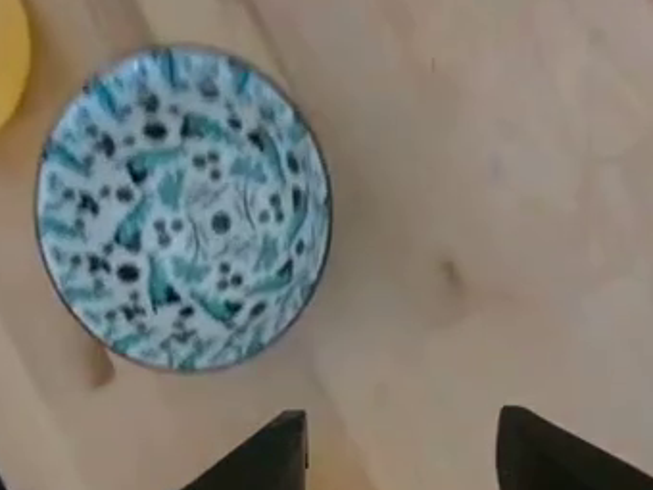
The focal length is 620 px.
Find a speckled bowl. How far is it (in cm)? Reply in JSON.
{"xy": [185, 206], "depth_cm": 28.1}
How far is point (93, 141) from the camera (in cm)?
24.9
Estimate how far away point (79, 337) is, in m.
0.31
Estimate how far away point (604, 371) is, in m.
0.26
